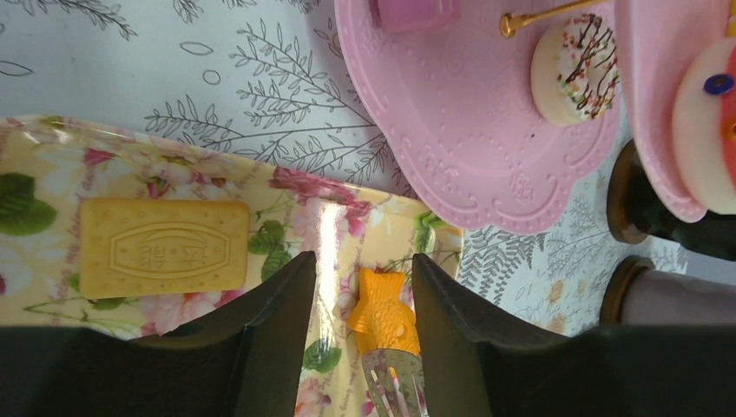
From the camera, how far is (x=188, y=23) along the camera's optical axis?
0.458 ft

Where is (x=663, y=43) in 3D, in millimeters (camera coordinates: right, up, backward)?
(98, 56, -124)

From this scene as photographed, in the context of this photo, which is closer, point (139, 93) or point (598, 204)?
point (139, 93)

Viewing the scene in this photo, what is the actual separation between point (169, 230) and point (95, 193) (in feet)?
0.090

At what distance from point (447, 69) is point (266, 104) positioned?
0.106m

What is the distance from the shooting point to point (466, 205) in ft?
0.714

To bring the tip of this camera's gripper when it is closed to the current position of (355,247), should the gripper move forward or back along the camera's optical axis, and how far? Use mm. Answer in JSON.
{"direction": "forward", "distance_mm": 45}

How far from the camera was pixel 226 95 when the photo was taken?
151 millimetres

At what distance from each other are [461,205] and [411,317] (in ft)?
0.226

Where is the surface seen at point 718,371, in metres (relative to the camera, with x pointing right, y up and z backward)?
(0.030, -0.014, -0.032)

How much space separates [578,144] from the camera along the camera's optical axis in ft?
0.918

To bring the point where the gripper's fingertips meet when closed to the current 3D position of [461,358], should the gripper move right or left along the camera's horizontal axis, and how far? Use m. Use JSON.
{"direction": "right", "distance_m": 0.020}

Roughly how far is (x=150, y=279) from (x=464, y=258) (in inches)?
7.23

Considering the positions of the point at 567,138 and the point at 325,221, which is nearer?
the point at 325,221

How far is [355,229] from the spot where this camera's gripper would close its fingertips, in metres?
0.044

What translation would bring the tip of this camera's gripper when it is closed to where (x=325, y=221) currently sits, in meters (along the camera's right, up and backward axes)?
(-0.019, 0.015, -0.033)

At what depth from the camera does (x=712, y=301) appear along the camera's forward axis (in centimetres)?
33.3

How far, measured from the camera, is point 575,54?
225mm

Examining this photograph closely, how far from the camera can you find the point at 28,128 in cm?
10.8

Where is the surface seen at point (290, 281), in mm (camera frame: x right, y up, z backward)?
(-23, -20, -108)

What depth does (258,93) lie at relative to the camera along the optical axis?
0.518 ft

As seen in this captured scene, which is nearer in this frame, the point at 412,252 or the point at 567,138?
the point at 412,252

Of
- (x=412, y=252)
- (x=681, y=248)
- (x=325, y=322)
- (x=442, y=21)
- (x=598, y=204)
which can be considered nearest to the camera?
(x=442, y=21)

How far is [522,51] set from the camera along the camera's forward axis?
0.240 metres

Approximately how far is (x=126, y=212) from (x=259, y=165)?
48 millimetres

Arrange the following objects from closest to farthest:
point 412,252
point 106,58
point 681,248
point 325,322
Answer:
1. point 106,58
2. point 325,322
3. point 412,252
4. point 681,248
